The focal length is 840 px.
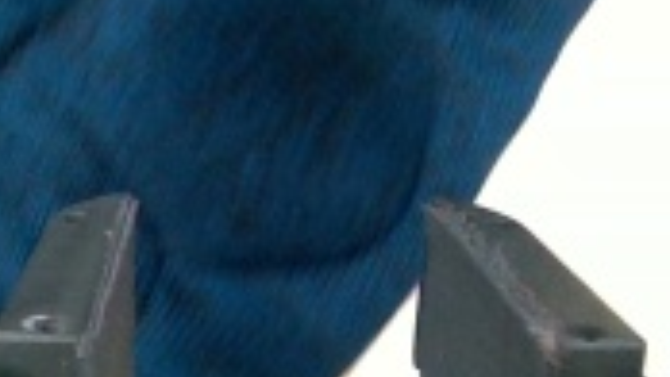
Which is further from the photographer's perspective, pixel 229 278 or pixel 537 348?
pixel 229 278

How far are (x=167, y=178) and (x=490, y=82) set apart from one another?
0.066 metres

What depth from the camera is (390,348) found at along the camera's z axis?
0.155m

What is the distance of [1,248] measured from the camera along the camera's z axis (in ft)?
0.460

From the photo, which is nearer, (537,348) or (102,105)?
(537,348)

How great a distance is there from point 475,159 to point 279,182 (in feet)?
0.127

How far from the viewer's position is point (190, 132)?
0.151 meters

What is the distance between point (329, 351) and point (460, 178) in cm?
4.2

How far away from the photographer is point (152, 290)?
144 mm

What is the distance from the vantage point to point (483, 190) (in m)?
0.170

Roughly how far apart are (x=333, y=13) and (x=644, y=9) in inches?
2.92

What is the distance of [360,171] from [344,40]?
0.025 m

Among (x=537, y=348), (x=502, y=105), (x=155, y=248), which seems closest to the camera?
(x=537, y=348)

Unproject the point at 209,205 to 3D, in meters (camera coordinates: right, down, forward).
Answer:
(-0.023, 0.003, 0.150)

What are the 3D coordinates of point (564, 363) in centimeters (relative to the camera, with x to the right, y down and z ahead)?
(1.8, 1.4, 7.2)

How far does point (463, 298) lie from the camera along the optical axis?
0.292 feet

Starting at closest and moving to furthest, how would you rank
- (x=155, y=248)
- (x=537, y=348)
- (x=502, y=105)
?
(x=537, y=348), (x=155, y=248), (x=502, y=105)

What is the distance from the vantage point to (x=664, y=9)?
192 mm

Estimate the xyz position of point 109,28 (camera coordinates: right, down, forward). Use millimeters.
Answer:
(-42, -30, 151)

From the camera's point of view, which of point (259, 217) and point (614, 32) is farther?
point (614, 32)

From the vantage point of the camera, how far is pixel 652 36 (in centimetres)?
18.9

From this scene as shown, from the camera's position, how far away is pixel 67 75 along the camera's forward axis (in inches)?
5.92

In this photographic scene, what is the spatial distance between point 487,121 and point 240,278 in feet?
0.186
